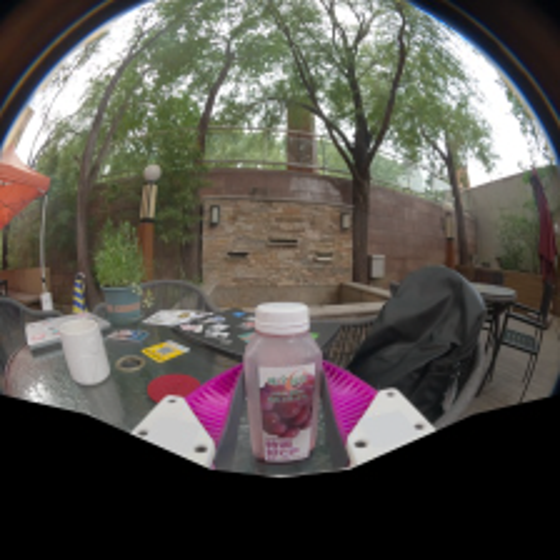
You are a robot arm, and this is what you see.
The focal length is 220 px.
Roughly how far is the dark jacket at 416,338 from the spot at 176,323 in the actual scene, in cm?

64 cm

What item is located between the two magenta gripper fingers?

A bottle with a white cap

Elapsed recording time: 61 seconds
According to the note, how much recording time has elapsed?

The elapsed recording time is 61 seconds.

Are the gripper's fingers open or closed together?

The gripper's fingers are open, with a gap between them.

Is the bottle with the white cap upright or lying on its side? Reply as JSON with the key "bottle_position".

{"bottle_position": "upright"}

